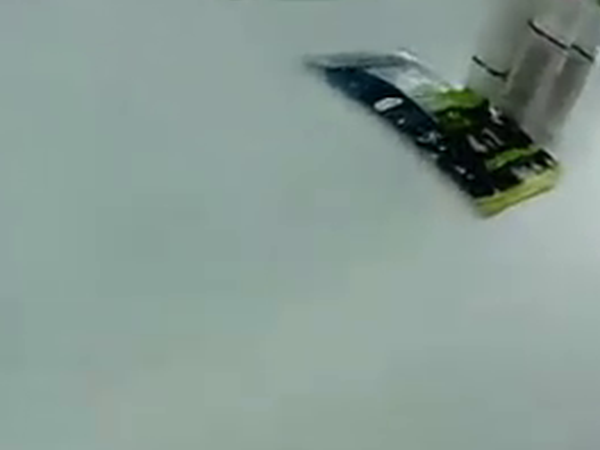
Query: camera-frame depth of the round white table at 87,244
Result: 6.7 in
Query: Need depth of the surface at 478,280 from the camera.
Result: 8.3 in
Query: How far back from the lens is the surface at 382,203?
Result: 9.0 in
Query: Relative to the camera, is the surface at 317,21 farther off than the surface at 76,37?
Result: yes
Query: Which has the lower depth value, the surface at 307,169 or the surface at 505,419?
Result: the surface at 505,419
